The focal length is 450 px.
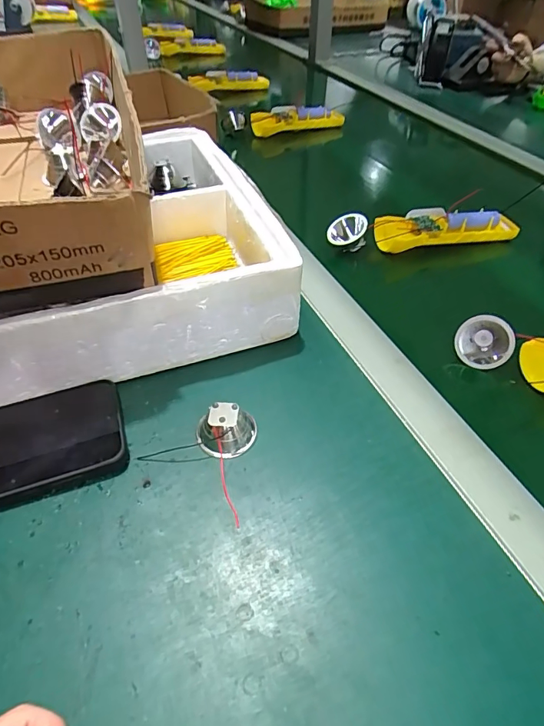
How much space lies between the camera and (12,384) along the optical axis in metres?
0.326

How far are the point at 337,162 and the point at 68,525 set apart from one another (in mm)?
1222

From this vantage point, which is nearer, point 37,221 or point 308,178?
point 37,221

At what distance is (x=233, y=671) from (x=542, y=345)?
32.5 cm

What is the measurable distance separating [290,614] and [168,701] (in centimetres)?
7.2

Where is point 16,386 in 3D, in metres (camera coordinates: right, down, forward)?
(-0.187, 0.017, 0.328)

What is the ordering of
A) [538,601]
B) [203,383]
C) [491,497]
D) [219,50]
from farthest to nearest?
1. [219,50]
2. [203,383]
3. [491,497]
4. [538,601]

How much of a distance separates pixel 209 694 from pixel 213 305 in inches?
9.43

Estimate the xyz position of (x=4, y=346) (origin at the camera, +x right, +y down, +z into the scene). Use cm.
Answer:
(-18.0, -1.1, 30.2)

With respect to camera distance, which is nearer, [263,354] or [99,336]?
[99,336]

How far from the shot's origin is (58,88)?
1.785 feet

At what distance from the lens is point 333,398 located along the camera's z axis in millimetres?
349

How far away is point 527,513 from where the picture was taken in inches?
11.17

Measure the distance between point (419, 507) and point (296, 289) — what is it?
0.185 metres

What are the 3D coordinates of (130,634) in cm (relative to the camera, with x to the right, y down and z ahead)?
(-7.6, 14.6, 24.1)

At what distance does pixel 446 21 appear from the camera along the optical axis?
0.815 meters

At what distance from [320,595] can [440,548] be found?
3.09 inches

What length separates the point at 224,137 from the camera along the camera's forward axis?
28.60 inches

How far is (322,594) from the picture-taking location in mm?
255

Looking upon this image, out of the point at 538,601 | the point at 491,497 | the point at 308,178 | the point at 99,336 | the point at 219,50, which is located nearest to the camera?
the point at 538,601

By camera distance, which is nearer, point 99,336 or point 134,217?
point 134,217

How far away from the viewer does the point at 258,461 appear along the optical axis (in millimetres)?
317

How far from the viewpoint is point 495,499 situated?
0.956 ft
